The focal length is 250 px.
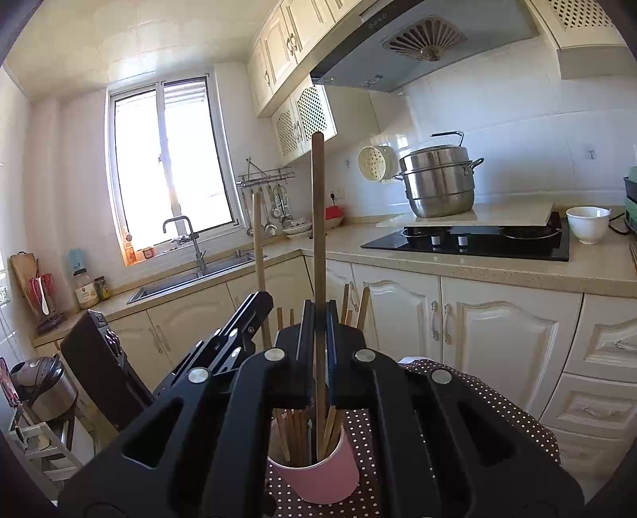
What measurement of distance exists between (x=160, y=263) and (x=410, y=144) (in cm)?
167.5

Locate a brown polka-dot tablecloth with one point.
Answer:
[491,399]

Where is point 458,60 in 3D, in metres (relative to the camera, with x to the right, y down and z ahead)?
(0.614, -0.818, 0.719)

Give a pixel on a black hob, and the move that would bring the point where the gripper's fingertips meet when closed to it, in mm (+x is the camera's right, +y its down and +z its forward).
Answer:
[470, 238], offset (433, -56, 483)

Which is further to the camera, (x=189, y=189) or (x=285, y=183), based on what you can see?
(x=285, y=183)

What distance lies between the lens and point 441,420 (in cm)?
4.4

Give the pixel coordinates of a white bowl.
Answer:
(587, 222)

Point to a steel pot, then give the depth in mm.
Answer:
(438,179), 738 mm

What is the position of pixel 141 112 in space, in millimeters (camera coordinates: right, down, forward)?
(-1364, -1013, 1295)

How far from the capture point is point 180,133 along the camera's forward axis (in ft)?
4.863

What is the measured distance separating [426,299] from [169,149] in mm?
1829

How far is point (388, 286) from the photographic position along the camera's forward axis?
789 millimetres

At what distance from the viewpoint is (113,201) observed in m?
1.213

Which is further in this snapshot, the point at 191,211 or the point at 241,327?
the point at 191,211

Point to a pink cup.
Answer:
(322,474)

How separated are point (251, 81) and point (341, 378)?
6.802 feet

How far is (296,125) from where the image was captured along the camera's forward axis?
1442 millimetres

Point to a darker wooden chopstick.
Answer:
[317,215]

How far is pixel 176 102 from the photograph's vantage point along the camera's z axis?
1436mm

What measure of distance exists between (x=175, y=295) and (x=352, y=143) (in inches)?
51.46

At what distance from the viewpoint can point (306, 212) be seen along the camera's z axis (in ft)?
6.204

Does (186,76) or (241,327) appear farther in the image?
(186,76)

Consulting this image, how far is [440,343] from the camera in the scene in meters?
0.642
